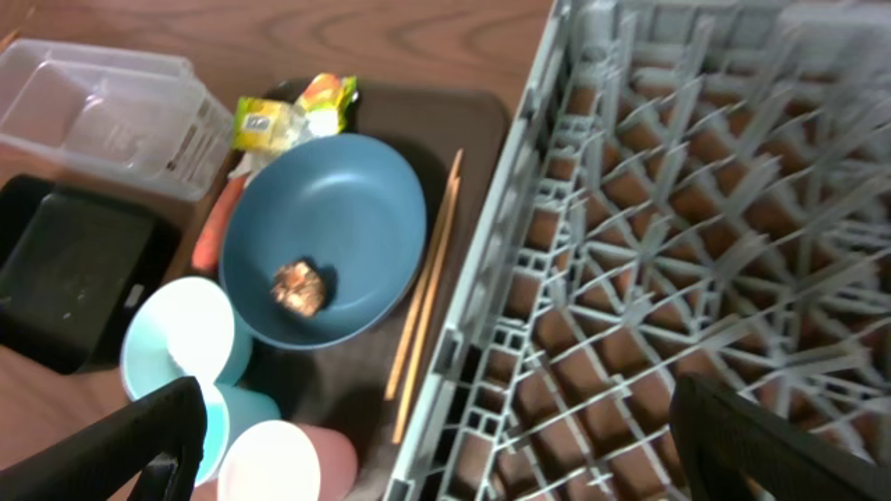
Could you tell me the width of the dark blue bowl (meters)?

0.201

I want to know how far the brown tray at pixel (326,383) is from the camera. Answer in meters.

0.403

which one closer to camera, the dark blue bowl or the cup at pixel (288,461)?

cup

